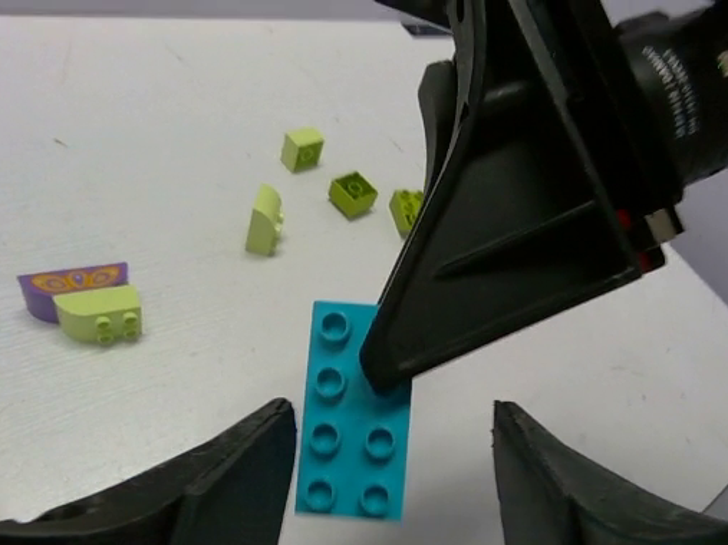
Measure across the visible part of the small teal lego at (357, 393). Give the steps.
True span ≈ 6.1 cm
Opposite edges: (348, 515), (365, 305)
Span in the image = √((365 - 348)² + (515 - 305)²) = 211 px
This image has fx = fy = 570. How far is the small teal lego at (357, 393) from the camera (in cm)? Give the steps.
Depth = focal length · true span / span in the image = 570 · 6.1 / 211 = 16.5 cm
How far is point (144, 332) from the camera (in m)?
0.391
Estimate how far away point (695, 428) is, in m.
0.538
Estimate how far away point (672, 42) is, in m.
0.174
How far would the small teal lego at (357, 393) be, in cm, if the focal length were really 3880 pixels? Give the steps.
Depth = focal length · true span / span in the image = 3880 · 6.1 / 211 = 112.2 cm
